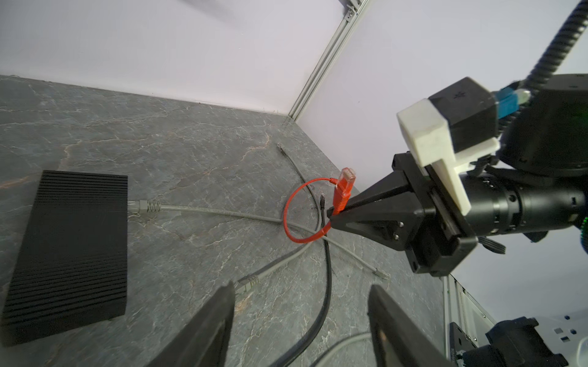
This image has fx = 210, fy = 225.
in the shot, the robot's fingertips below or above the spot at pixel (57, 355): above
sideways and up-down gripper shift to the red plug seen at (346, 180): 4.4cm right, 0.8cm up
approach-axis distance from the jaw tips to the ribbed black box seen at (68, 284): 5.2cm
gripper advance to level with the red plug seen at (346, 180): 9.7cm
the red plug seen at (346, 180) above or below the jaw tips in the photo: above
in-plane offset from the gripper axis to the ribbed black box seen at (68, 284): 17.9cm left, 5.4cm down
